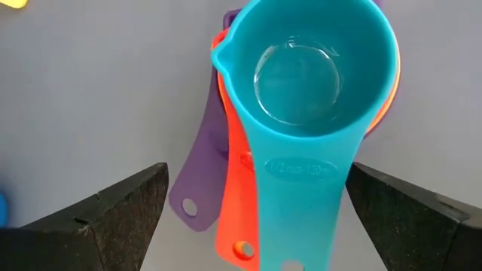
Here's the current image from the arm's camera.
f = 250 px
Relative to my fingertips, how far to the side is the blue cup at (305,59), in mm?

Right 20 mm.

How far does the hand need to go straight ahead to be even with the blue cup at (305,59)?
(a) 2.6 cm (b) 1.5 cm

a

